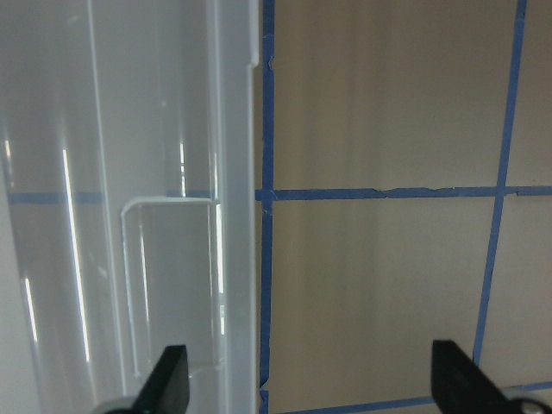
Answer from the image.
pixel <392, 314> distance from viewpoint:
0.418m
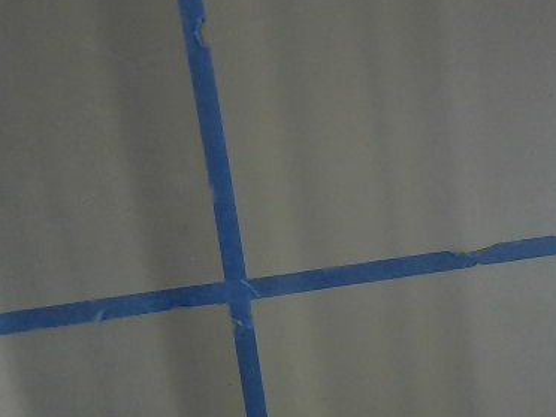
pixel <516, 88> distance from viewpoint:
0.316m
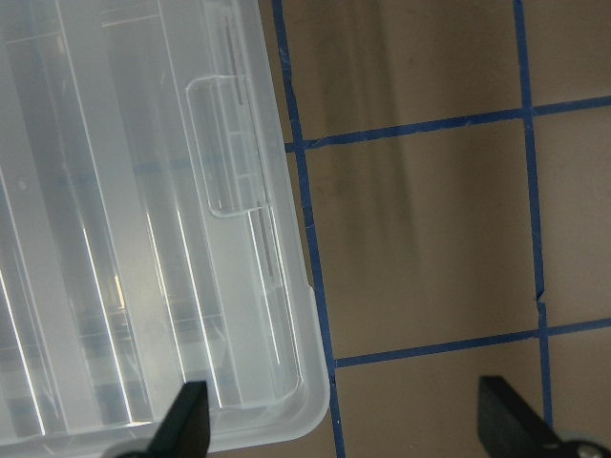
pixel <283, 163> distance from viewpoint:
0.304m
